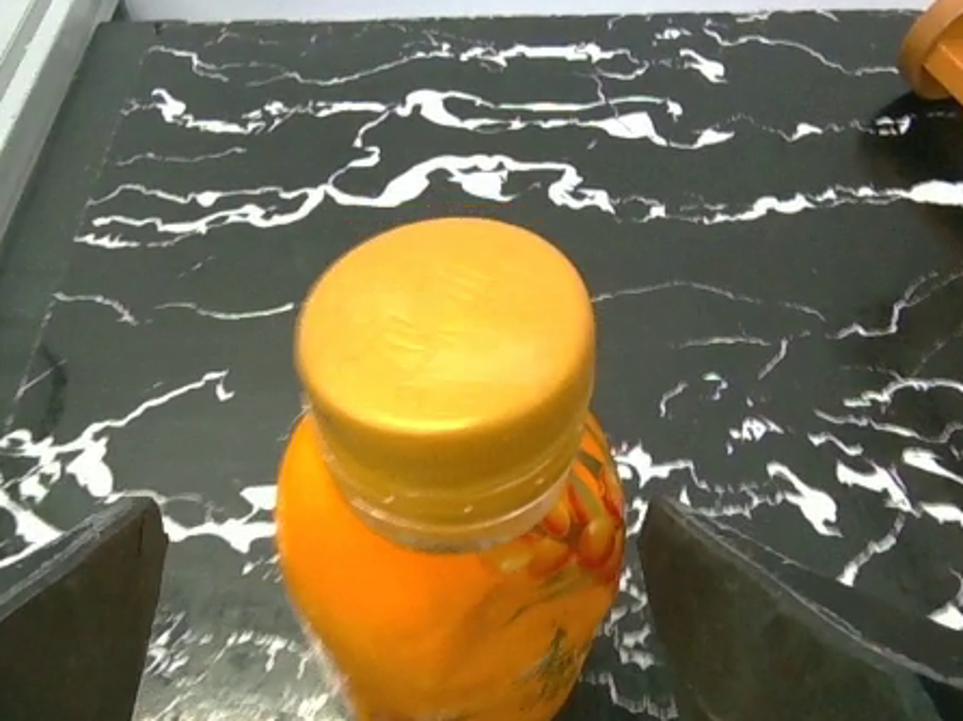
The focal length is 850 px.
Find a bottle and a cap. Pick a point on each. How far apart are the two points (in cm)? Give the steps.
Bottle: at (450, 504), depth ≈ 10.7 cm
Cap: at (445, 342), depth ≈ 10.5 cm
Gap across the image ≈ 2.0 cm
Depth gap = 10.7 − 10.5 = 0.2 cm
Straight-line distance = √(gap across the image² + depth gap²) = √(2.0² + 0.2²) = 2.0 cm
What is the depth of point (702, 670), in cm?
11.8
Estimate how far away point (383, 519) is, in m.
0.115
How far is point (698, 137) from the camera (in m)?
0.307
